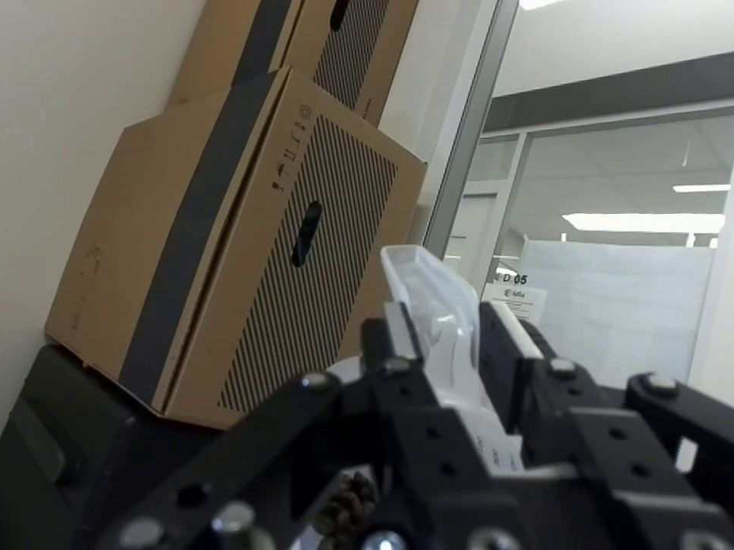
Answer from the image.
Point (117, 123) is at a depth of 3.6 ft.
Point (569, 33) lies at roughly 9.1 ft from the camera.
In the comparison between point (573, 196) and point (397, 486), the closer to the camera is point (397, 486).
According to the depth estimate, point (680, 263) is 7.7 ft from the camera.
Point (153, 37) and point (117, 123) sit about 0.6 ft from each other.
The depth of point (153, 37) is 3.7 ft.
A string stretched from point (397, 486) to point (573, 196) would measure 9.6 ft.
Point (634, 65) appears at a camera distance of 8.2 ft.
